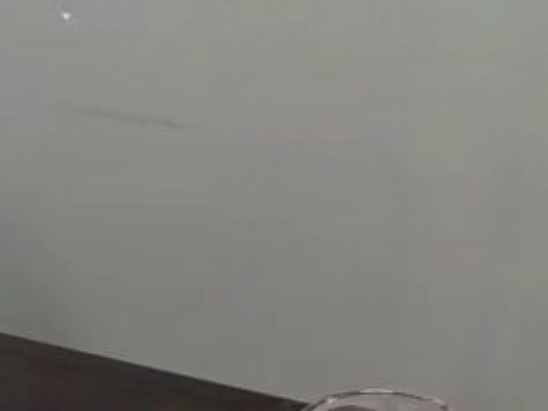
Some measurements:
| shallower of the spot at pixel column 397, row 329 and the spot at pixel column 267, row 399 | The spot at pixel column 267, row 399. |
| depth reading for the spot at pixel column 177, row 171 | 78 cm. |
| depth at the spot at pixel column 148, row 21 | 72 cm. |
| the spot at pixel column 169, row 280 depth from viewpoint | 85 cm. |
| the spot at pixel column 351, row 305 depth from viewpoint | 80 cm. |
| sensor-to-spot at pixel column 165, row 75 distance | 74 cm. |
